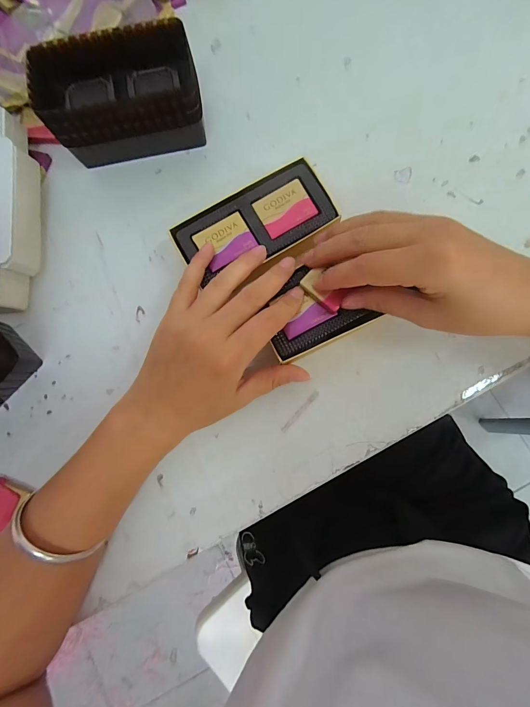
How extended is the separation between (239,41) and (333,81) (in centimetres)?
9.4

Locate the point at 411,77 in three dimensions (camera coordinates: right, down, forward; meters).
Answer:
(0.127, -0.238, 0.275)

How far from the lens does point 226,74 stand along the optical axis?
0.926 feet

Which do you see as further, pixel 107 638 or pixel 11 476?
pixel 107 638

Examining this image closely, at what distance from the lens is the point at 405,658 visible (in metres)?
0.201

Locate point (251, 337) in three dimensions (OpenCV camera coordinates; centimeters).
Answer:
(-0.8, -1.0, 19.4)

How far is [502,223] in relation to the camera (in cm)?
25.5

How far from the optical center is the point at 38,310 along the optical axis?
0.861 ft

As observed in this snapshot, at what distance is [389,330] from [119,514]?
0.757 feet

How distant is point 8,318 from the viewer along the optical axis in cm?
26.0

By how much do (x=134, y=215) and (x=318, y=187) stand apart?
0.507ft

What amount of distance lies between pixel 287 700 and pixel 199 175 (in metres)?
0.372

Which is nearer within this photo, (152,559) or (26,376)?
(152,559)

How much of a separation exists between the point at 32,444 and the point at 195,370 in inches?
6.33

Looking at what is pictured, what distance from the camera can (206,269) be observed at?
0.228 m

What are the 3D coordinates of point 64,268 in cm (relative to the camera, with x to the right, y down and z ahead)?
(-16.5, -7.0, 26.3)

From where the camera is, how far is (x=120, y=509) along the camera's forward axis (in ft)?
0.694

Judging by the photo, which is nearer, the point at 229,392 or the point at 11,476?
the point at 229,392

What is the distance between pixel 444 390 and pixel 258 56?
0.328 meters

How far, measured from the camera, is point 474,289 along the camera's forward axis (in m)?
0.167

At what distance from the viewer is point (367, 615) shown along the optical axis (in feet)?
0.788

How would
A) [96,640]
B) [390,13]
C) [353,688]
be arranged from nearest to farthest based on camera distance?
[353,688] < [390,13] < [96,640]

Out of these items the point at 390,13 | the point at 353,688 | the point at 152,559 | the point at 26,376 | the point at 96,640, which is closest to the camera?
the point at 353,688
